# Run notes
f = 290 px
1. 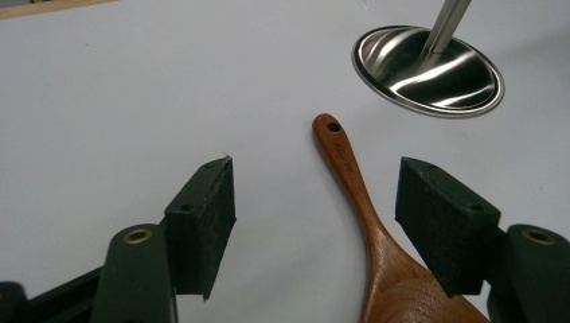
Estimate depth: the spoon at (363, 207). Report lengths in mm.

175 millimetres.

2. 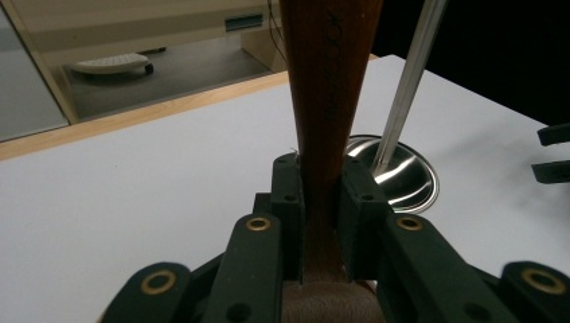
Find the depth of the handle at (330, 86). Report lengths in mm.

70 millimetres.

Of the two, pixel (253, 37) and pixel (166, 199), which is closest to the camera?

Pixel (166, 199).

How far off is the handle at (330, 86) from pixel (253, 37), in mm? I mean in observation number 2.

1956 millimetres.

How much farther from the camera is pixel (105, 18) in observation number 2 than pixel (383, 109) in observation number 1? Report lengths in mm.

881 millimetres.

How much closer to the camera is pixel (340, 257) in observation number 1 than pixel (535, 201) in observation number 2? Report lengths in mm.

178 millimetres.

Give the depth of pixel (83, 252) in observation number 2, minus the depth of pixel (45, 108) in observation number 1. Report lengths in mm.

50 millimetres.

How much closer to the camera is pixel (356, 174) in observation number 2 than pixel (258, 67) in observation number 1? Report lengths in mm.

178 millimetres.

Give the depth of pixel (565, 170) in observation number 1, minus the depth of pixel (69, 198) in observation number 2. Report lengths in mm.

-103 millimetres.

